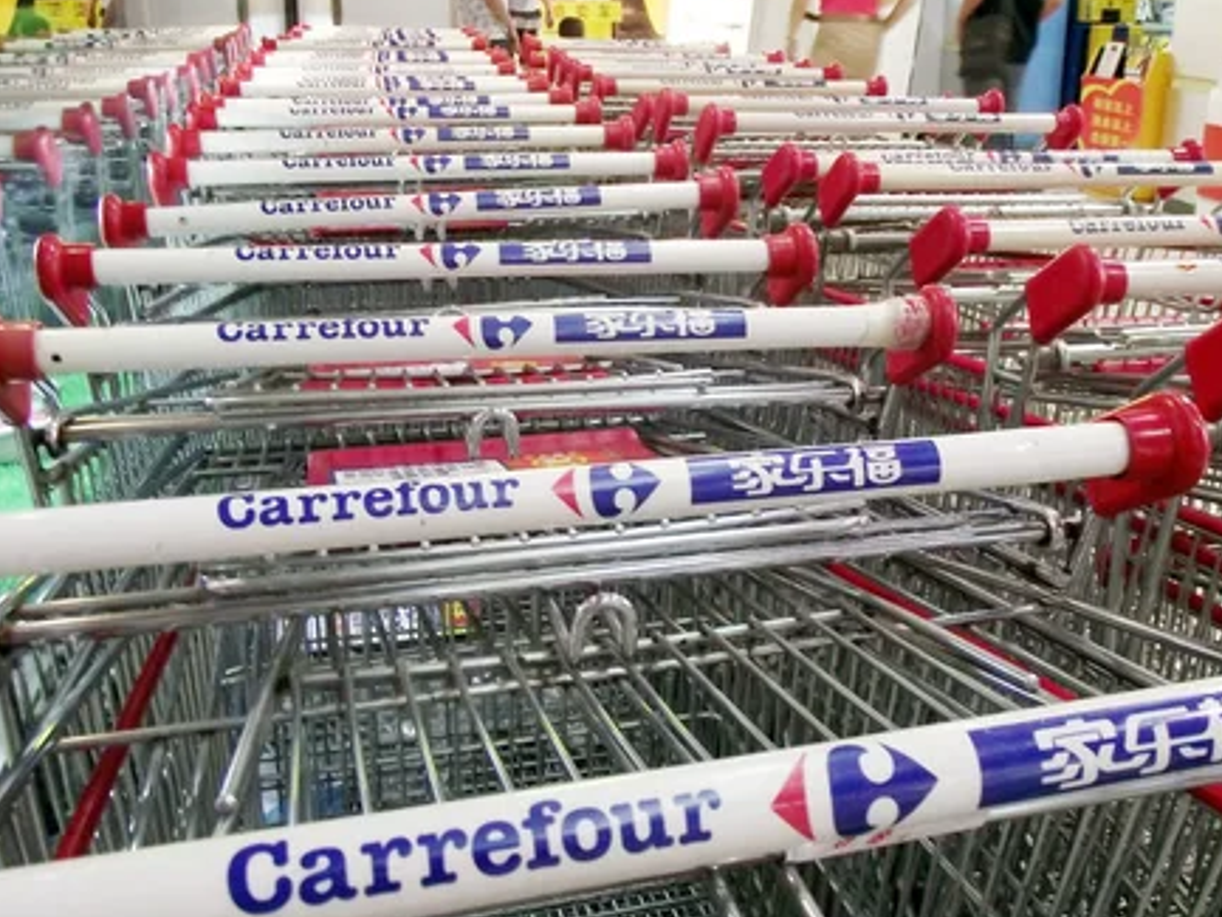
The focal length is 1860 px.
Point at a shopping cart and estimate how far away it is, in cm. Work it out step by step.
Pixel: (393, 111)
Opposite edges: (190, 117), (596, 105)
Size in pixels = sqrt((596 - 190)**2 + (117 - 105)**2) = 406 px
Real size ~ 59.5 cm
Depth = focal length * real size / size in pixels = 1860 * 59.5 / 406 = 272.6 cm
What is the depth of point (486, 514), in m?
1.586
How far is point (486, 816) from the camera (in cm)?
140.2
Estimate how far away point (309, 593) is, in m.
1.709
